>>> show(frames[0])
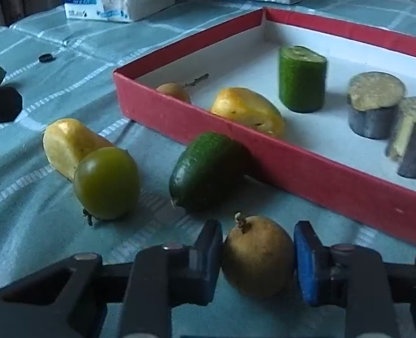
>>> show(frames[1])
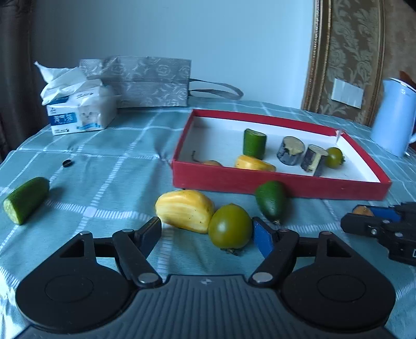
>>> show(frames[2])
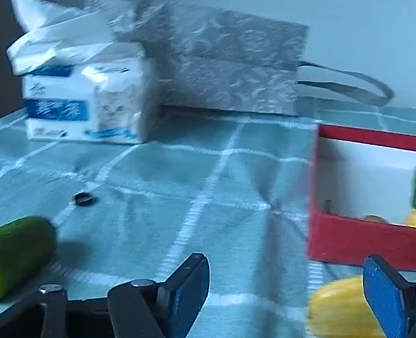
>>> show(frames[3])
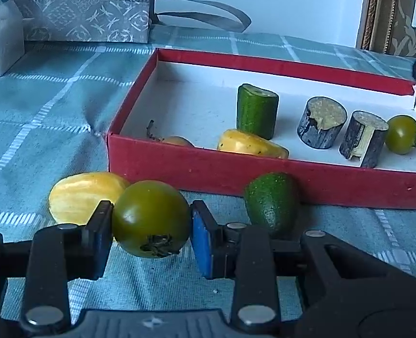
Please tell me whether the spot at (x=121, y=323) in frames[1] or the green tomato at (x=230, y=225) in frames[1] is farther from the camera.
the green tomato at (x=230, y=225) in frames[1]
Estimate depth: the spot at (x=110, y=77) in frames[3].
14.1 inches
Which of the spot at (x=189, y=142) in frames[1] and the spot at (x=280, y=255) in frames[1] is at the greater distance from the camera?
the spot at (x=189, y=142) in frames[1]
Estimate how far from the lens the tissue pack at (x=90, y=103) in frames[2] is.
15.7 inches
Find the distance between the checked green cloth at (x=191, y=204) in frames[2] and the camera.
12.3 inches
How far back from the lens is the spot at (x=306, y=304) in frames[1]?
1.7 inches
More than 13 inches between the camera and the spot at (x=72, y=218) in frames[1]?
nope
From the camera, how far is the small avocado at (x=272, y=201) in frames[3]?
7.7 inches
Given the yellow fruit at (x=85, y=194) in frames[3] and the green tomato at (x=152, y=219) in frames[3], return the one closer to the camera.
the green tomato
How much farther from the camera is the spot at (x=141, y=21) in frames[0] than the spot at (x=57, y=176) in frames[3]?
9.7 inches
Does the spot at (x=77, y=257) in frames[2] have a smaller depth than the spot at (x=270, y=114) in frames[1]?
yep
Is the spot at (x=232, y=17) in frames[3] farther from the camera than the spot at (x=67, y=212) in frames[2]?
yep
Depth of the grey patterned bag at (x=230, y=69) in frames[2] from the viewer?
20.0 inches
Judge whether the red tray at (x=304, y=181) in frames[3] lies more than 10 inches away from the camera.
nope
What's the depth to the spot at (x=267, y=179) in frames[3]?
8.1 inches
